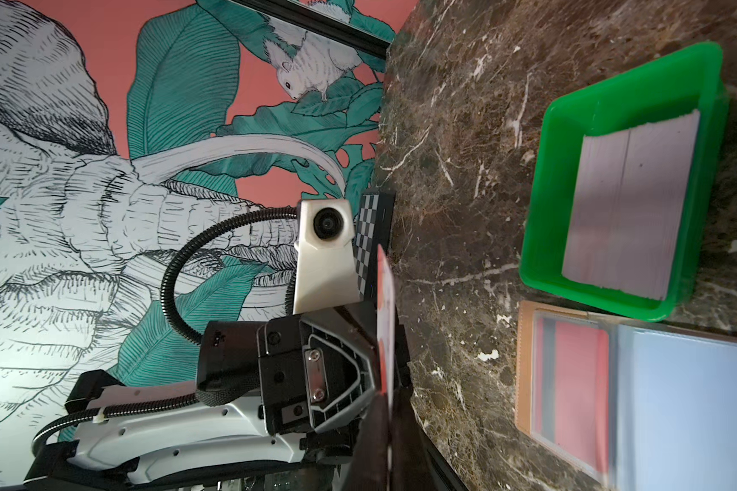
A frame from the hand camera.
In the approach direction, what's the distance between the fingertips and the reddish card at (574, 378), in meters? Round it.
0.08
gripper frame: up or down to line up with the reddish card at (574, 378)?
down
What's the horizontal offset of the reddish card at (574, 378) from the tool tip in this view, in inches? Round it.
right: 5
